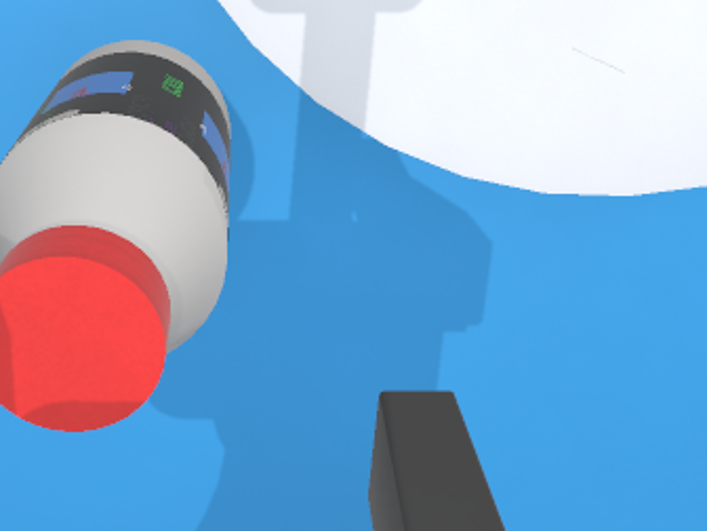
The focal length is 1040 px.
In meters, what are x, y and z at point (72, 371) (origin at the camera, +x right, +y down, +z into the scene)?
(-0.043, 0.016, 0.157)

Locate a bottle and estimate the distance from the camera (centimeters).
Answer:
[102,237], 15.9 centimeters

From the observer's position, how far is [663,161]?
266 millimetres

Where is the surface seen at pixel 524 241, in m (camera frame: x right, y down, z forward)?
(0.046, -0.007, 0.287)

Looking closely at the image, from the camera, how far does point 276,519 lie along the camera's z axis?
0.32 metres

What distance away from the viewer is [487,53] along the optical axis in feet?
0.84

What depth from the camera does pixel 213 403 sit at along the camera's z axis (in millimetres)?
298

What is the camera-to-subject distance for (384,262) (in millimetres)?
286

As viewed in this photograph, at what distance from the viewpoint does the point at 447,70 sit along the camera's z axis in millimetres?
254

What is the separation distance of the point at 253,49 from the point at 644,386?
0.484 feet

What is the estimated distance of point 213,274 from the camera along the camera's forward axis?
7.36 inches

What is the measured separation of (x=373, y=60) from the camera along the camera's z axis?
0.820 ft
